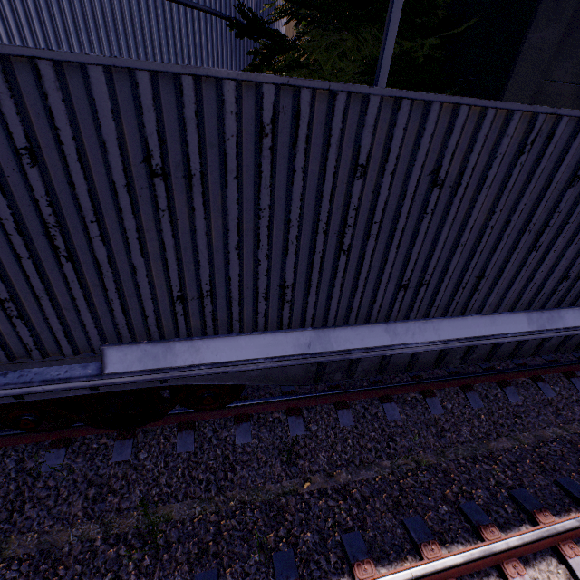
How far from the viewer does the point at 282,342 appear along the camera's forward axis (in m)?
3.36

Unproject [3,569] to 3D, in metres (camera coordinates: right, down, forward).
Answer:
(-2.82, 2.75, 2.85)

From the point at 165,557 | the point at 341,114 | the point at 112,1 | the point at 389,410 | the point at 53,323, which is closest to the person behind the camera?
the point at 341,114

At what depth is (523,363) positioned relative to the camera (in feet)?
18.5

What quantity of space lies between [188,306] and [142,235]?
0.85m

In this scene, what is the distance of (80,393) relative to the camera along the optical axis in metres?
3.17

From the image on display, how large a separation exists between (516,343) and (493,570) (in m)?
2.88

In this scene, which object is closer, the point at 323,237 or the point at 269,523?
the point at 323,237

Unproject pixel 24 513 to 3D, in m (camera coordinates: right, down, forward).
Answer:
(-2.94, 2.47, 3.21)

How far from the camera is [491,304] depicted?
3.99m

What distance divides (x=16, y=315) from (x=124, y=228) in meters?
1.34

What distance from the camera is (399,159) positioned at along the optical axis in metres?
2.62

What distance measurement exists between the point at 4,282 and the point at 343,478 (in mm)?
4258

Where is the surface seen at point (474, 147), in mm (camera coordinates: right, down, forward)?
(1702, -1317, 2676)

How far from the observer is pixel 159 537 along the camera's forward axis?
3.13 meters

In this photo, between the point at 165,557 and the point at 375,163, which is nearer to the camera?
the point at 375,163

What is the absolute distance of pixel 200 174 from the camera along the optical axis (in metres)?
2.31

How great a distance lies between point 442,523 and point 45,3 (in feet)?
34.6

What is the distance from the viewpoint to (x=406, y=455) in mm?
3832

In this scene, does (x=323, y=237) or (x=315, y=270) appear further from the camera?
(x=315, y=270)

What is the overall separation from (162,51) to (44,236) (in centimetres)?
694

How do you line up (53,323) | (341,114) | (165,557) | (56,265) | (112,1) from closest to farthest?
(341,114) < (56,265) < (53,323) < (165,557) < (112,1)

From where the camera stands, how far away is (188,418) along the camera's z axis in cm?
412
